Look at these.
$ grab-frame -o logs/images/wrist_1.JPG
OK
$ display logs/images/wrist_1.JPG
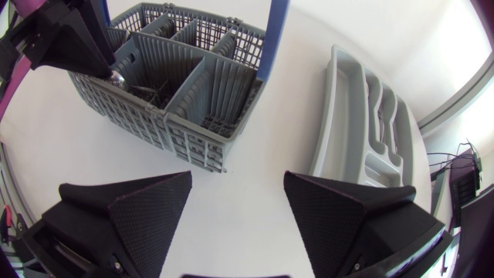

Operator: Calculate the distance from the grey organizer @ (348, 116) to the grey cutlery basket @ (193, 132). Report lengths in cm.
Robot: 31.6
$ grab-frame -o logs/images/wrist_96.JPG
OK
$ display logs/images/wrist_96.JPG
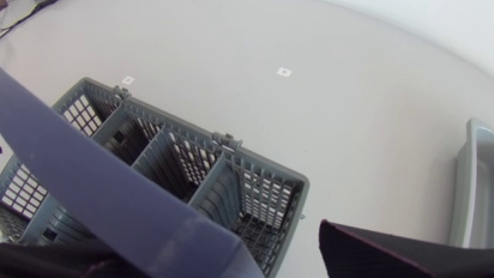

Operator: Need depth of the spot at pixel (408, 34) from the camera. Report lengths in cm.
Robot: 46.0
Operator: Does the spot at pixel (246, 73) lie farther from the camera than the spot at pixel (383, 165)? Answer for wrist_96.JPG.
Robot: yes
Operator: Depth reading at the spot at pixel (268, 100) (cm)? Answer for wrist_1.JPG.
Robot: 28.9
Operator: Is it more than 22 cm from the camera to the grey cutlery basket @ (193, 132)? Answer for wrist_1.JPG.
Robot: no
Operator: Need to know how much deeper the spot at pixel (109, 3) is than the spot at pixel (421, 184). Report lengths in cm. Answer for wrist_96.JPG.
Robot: 29.4
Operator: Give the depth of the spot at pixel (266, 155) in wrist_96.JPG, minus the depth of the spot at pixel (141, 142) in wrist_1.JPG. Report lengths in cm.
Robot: 8.3
